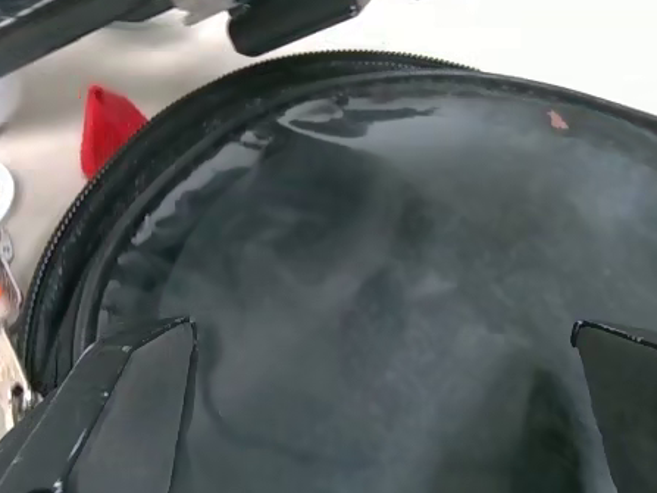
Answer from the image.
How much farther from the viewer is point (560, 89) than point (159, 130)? 3.3 centimetres
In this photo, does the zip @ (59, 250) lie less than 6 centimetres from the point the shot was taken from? nope
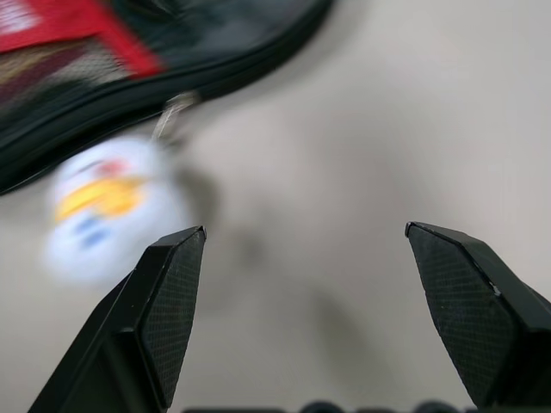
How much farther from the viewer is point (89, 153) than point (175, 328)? 7.5 centimetres
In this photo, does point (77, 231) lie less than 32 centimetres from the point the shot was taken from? yep
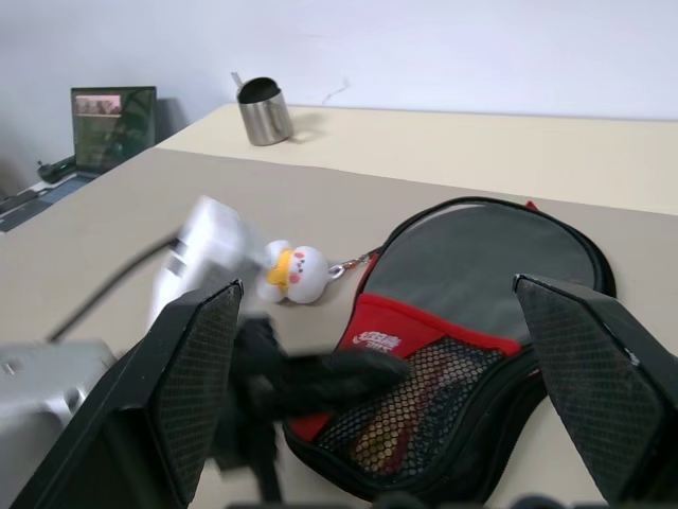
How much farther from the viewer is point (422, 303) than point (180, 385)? 25.3 centimetres
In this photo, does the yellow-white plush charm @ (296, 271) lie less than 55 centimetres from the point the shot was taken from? yep
